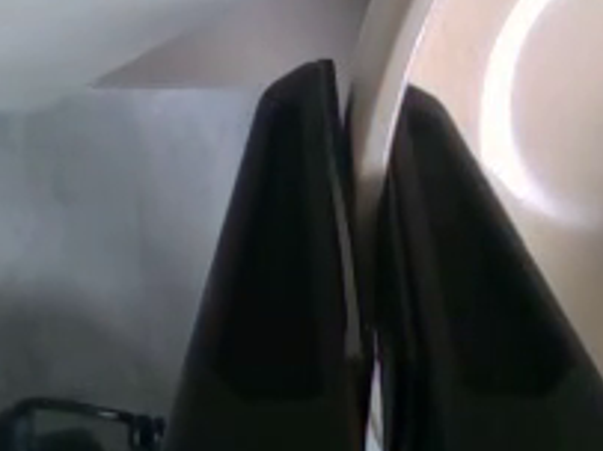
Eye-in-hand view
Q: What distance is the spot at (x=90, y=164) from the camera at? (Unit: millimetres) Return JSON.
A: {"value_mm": 810}
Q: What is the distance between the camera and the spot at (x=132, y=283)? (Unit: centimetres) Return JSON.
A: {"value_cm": 82.9}
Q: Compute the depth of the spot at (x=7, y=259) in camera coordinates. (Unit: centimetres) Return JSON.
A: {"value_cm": 76.7}
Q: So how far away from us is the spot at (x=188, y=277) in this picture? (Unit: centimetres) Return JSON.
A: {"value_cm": 86.3}
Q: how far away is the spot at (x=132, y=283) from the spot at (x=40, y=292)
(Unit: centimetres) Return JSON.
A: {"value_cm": 8.1}
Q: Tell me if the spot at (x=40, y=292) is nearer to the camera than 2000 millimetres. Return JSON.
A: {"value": true}
